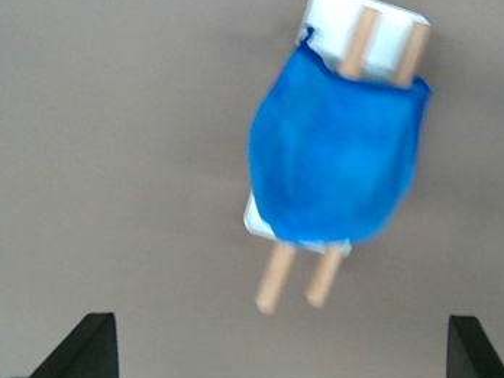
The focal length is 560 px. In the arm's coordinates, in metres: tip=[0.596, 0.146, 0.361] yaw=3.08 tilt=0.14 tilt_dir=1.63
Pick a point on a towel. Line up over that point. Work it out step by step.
Towel: pixel (333, 154)
Going straight down, the gripper lands at: (296, 141)
Offset right in the image ≈ 0.026 m
Offset up in the image ≈ -0.005 m
Image right, in the arm's axes = (cos(yaw), sin(yaw)) = (cos(3.08), sin(3.08)) = (-0.998, 0.062)
Image up, in the arm's axes = (-sin(yaw), cos(yaw)) = (-0.062, -0.998)
Move = offset right · image right + offset up · image up = 0.026 · (-0.998, 0.062) + (-0.005) · (-0.062, -0.998) = (-0.026, 0.007) m
Goal = tip + move = (0.596, 0.146) + (-0.026, 0.007) = (0.570, 0.153) m
Length of the move = √((-0.026)² + 0.007²) = 0.027 m
Lined up to begin with (within 0.02 m)? 0.027 ≥ 0.02, so no
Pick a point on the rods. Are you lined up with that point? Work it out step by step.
Rods: pixel (275, 280)
Going straight down, the gripper lands at: (296, 141)
Offset right in the image ≈ -0.019 m
Offset up in the image ≈ -0.104 m
Image right, in the arm's axes = (cos(yaw), sin(yaw)) = (cos(3.08), sin(3.08)) = (-0.998, 0.062)
Image up, in the arm's axes = (-sin(yaw), cos(yaw)) = (-0.062, -0.998)
Move = offset right · image right + offset up · image up = -0.019 · (-0.998, 0.062) + (-0.104) · (-0.062, -0.998) = (0.025, 0.103) m
Goal = tip + move = (0.596, 0.146) + (0.025, 0.103) = (0.621, 0.249) m
Length of the move = √(0.025² + 0.103²) = 0.106 m
Lined up (within 0.02 m)? 0.106 ≥ 0.02, so no
